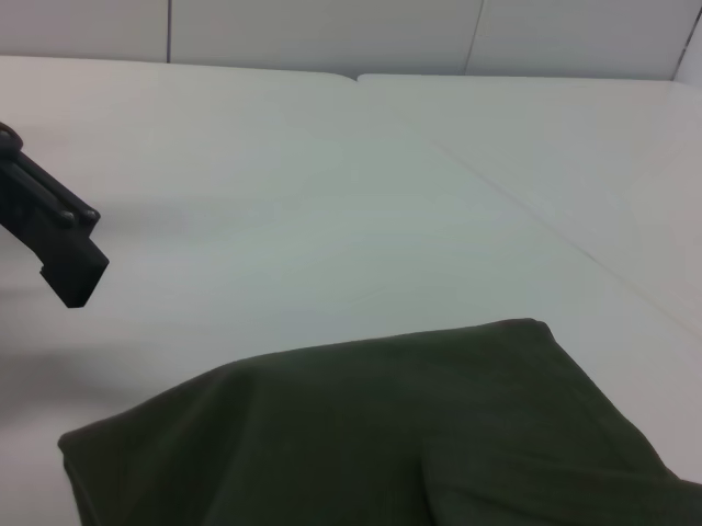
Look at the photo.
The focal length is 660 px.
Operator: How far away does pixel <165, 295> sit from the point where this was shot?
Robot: 360 mm
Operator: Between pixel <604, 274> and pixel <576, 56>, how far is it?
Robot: 595 mm
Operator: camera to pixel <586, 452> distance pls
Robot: 267 mm
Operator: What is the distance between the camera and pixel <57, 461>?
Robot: 259 mm
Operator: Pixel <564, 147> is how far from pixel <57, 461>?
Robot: 589 mm
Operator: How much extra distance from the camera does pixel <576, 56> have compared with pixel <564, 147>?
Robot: 258 mm
